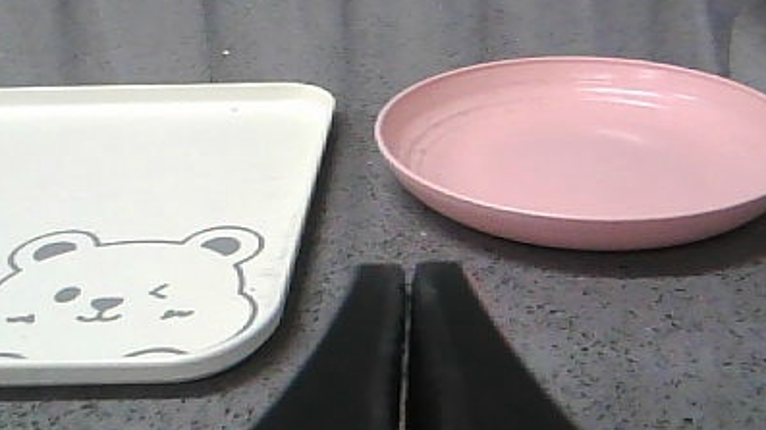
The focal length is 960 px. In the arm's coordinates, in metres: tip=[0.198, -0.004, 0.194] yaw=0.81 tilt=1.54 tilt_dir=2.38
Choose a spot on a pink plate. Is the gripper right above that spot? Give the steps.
Pink plate: at (554, 153)
Where the gripper would land: below the image
Error right in the image ≈ 0.069 m
Error up in the image ≈ 0.325 m
Image right, in the arm's axes = (cos(yaw), sin(yaw)) = (cos(0.81), sin(0.81)) = (0.689, 0.724)
Image up, in the arm's axes = (-sin(yaw), cos(yaw)) = (-0.724, 0.689)
Move = error right × image right + error up × image up = 0.069 × (0.689, 0.724) + 0.325 × (-0.724, 0.689) = (-0.188, 0.274) m
Goal = tip + move = (0.198, -0.004) + (-0.188, 0.274) = (0.010, 0.270) m
Length of the move = √((-0.188)² + 0.274²) = 0.332 m
Lined up (within 0.02 m)? 0.332 ≥ 0.02, so no
